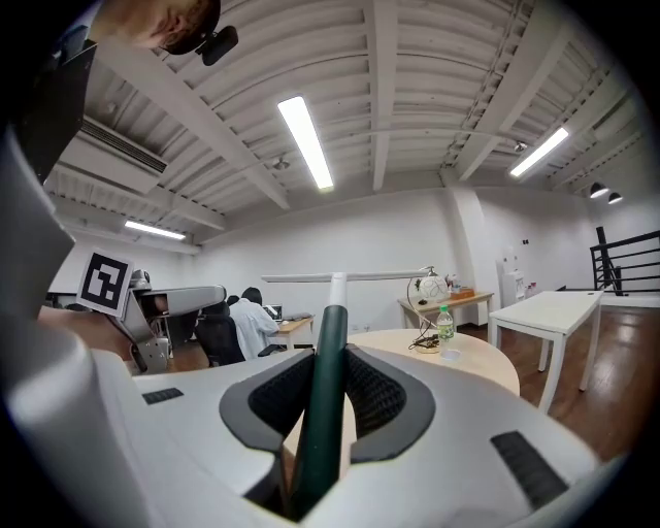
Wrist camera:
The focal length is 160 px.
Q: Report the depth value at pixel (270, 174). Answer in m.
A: 2.113 m
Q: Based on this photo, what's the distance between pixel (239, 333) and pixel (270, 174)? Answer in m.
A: 2.190 m
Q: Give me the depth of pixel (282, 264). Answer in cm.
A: 286.6 cm
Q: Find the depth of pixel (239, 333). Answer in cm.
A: 114.0 cm
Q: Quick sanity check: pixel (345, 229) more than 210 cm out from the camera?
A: yes
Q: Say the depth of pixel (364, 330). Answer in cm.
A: 256.1 cm
